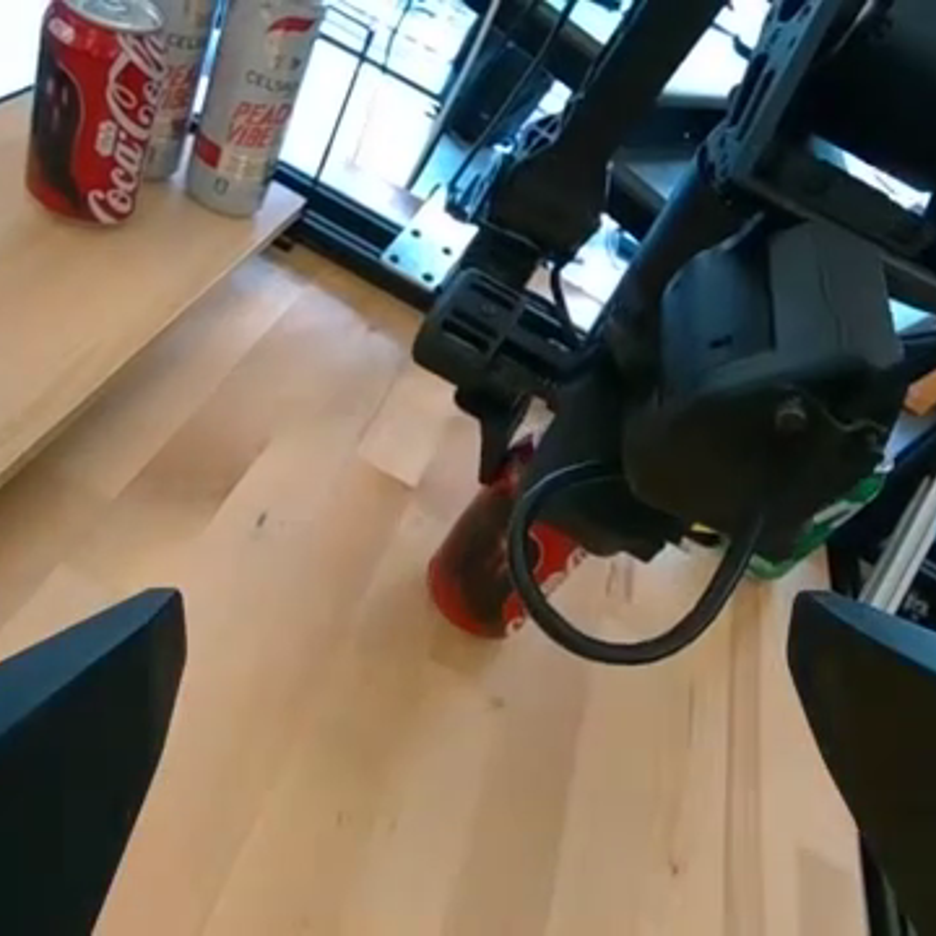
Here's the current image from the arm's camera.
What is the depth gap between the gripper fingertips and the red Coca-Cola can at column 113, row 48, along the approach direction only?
~39.1cm.

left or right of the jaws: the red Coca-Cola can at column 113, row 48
Left.

